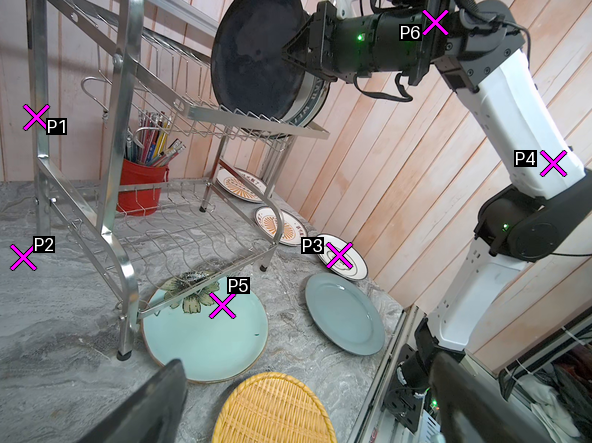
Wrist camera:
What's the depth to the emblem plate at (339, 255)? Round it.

81 cm

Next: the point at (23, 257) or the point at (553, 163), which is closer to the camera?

the point at (553, 163)

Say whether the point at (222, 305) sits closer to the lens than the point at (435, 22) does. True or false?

false

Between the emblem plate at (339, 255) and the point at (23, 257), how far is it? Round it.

70 cm

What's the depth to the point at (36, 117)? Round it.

30 cm

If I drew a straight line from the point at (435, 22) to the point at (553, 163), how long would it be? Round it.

23 cm

